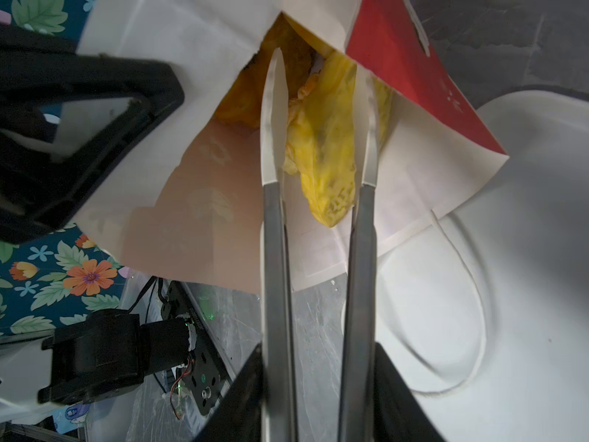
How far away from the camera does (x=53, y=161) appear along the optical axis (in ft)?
0.36

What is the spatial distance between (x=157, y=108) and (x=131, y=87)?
11 mm

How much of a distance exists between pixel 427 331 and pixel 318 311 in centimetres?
10.5

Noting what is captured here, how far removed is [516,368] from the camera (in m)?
0.14

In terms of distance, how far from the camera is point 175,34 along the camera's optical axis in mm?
92

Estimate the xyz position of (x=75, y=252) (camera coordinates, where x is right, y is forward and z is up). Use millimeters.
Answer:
(-457, 572, -61)

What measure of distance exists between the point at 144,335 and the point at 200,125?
317 mm

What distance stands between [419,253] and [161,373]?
0.48 meters

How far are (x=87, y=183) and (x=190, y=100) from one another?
0.05m

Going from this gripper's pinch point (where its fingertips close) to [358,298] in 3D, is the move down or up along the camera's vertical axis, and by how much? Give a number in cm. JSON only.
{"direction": "up", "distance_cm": 2.4}

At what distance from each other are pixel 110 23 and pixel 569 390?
0.26m

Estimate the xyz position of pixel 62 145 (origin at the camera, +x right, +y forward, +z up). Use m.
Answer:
(-0.091, 0.107, 0.028)

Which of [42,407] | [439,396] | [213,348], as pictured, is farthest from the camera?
[213,348]

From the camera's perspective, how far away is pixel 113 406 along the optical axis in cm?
60.0

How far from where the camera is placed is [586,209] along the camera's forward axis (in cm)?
12.6

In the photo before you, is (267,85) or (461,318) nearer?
(267,85)

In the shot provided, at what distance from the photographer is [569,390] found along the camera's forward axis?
12.6 centimetres

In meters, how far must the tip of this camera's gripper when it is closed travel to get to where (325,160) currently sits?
0.12

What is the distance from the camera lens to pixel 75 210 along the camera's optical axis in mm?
112

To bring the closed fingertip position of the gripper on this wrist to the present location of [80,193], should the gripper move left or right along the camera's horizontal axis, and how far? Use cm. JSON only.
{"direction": "left", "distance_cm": 9.5}

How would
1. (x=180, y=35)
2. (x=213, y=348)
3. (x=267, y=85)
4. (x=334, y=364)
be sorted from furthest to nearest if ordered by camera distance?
1. (x=213, y=348)
2. (x=334, y=364)
3. (x=267, y=85)
4. (x=180, y=35)

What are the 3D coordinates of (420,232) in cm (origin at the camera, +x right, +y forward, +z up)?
(10.0, 18.8, -0.8)

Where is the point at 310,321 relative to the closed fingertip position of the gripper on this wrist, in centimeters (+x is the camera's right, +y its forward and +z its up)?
(1.0, 16.4, -4.9)

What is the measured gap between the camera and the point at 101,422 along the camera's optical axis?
643 millimetres

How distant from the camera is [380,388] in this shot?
0.07 meters

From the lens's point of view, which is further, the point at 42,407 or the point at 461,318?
the point at 42,407

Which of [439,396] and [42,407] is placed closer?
[439,396]
